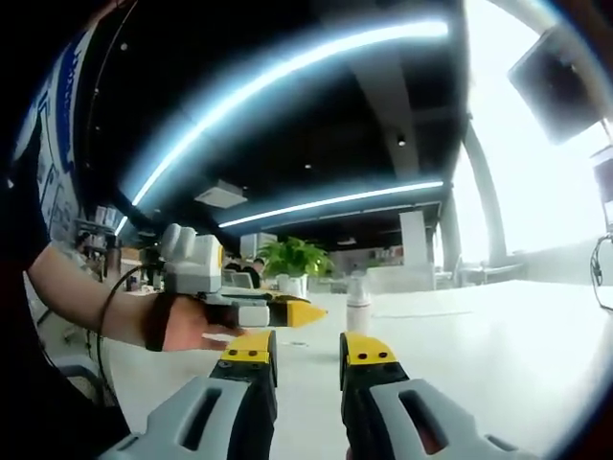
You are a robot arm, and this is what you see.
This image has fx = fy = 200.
1. Is it the surface at x=279, y=76 or the surface at x=320, y=134 that's closer to the camera? Tell me briefly.
The surface at x=279, y=76 is the nearer one.
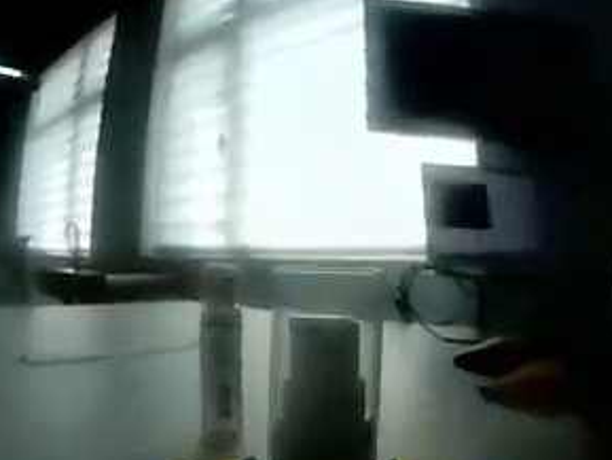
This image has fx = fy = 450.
2. Is it the surface at x=502, y=138 or the surface at x=361, y=134 that's closer to the camera? Tell me briefly.
The surface at x=502, y=138 is the nearer one.
